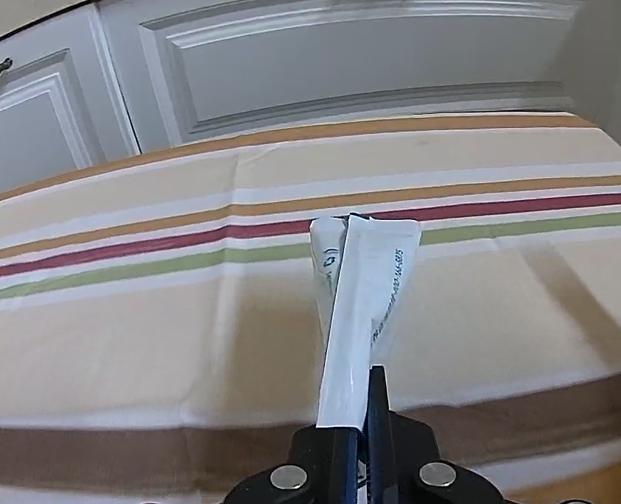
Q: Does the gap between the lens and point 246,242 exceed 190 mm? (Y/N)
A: Y
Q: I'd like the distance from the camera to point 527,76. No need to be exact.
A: The camera is 625 mm from point 527,76.
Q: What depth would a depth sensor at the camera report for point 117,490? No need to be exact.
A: The camera is 145 mm from point 117,490.
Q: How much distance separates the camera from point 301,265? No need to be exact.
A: 226 mm.
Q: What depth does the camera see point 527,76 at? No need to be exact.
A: Approximately 627 mm.
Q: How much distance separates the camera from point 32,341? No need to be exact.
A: 208 mm, roughly.
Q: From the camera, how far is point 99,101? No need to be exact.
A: I'd estimate 561 mm.
